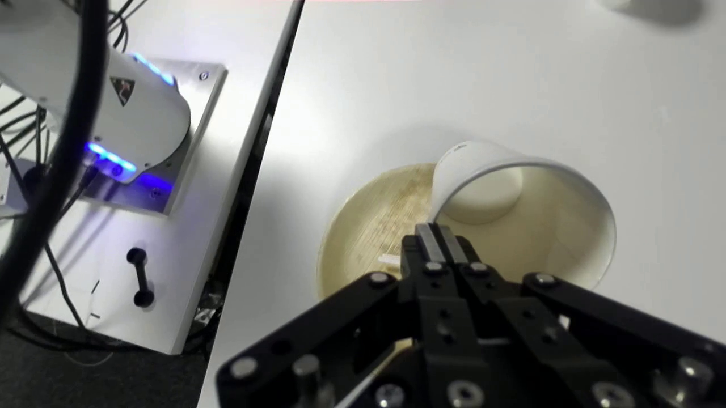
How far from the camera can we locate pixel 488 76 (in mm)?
546

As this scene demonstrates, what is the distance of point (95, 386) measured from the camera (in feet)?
4.501

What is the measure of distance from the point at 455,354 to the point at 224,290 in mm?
566

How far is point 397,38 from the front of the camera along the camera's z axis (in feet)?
1.962

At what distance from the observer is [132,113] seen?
20.13 inches

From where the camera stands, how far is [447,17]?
590mm

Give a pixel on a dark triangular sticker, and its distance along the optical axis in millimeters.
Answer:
(123,89), 493 millimeters

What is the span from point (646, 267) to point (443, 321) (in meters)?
0.457

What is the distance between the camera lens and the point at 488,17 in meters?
0.575

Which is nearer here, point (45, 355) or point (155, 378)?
point (155, 378)

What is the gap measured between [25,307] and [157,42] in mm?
473

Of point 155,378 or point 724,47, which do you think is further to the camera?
point 155,378

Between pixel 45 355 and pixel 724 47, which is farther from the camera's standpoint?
pixel 45 355

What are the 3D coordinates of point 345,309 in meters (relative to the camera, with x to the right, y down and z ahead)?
(-0.003, 0.029, 0.106)

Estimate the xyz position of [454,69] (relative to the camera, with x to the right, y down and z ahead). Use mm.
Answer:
(141, -194, 560)

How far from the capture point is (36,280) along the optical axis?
0.575m

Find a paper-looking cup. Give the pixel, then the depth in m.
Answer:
(539, 227), 0.232 m

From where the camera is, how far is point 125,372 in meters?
1.369

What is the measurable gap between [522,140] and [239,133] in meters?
0.403
